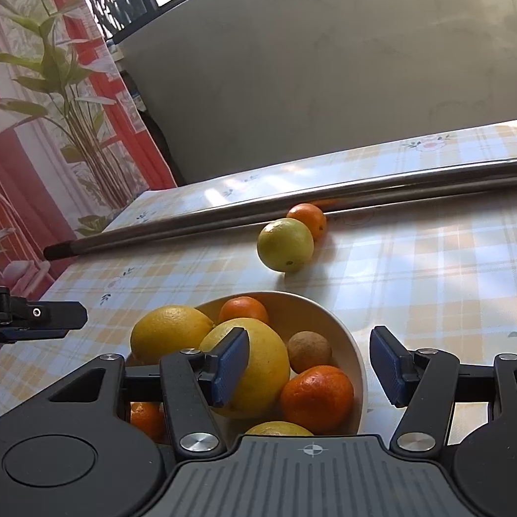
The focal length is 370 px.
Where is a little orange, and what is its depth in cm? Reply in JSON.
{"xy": [308, 219], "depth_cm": 33.6}
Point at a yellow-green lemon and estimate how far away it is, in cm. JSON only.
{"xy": [285, 244], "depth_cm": 30.3}
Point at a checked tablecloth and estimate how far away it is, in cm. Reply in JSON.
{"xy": [498, 268], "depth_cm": 24.0}
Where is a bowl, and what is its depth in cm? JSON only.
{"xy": [355, 377], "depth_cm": 18.8}
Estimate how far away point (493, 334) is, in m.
0.20
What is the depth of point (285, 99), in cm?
147.0
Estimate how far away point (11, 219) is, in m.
0.71
